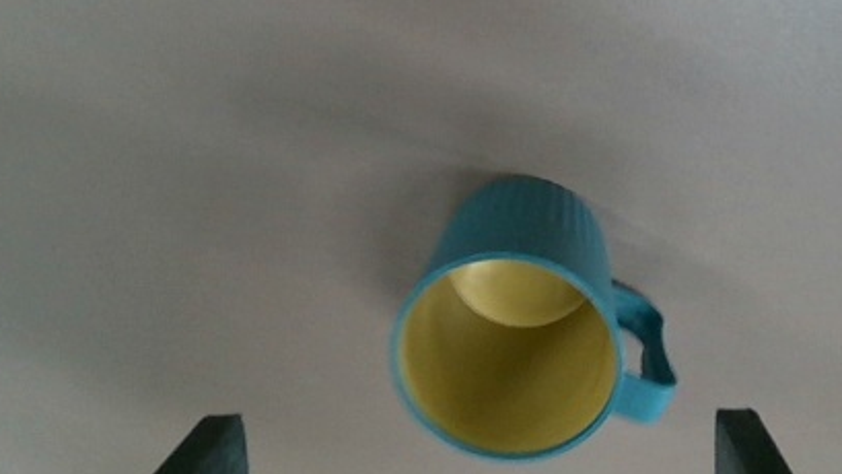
### Give the distance from the end effector fingertips to the cup at <509, 347>. No need to be exact.
Approx. 20 cm

### how far forward along the gripper's axis is the small handle at <645, 394> relative to the finger tips
No need to be exact.
Approx. 12 cm

### Does the ray from the fingers go within 5 cm of the small handle at <645, 394>? Yes or no?
No

